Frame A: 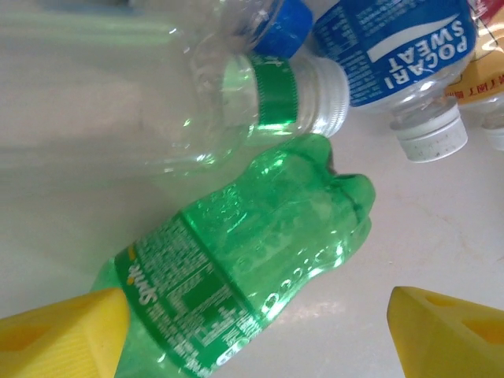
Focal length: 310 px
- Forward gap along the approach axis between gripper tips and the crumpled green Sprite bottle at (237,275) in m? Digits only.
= 0.015
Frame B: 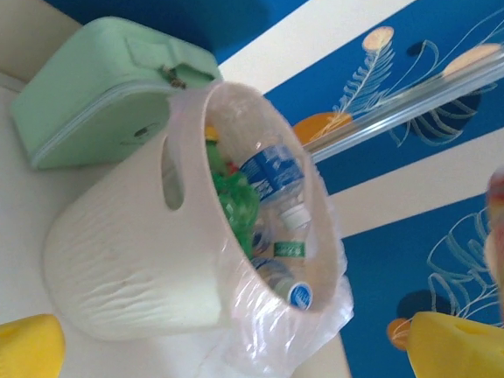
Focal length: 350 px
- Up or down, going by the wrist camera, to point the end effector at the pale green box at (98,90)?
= up
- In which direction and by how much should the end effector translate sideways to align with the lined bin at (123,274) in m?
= left 0.106
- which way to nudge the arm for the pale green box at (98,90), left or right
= left
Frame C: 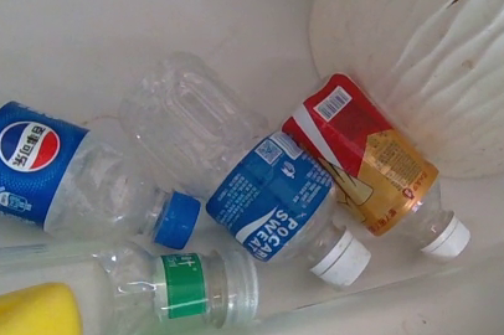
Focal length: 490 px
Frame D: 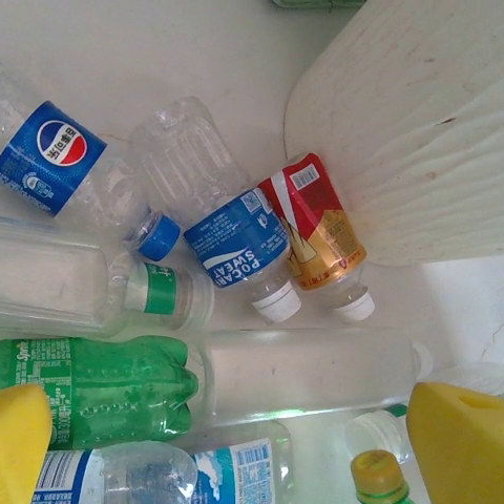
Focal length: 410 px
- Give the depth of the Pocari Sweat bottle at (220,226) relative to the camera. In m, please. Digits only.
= 0.260
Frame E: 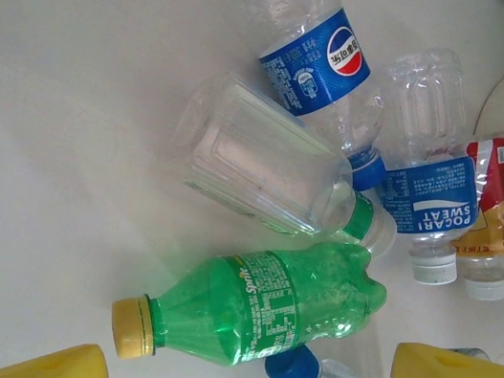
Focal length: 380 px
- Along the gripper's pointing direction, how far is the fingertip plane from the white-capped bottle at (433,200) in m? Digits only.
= 0.162
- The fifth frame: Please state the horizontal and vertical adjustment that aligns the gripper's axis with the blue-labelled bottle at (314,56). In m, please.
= right 0.038, then up 0.065
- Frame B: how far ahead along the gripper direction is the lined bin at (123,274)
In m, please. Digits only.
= 0.204
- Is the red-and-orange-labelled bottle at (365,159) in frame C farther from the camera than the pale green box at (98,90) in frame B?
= no
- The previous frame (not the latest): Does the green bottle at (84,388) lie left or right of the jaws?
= left
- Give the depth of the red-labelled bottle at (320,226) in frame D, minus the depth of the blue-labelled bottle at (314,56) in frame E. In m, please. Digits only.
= 0.083
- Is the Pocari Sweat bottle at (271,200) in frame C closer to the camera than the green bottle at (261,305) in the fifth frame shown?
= no
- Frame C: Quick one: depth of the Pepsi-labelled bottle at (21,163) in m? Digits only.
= 0.230
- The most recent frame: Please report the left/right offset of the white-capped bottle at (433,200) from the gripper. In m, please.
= right 0.124
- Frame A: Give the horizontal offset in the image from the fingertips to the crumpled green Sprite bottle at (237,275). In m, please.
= left 0.007
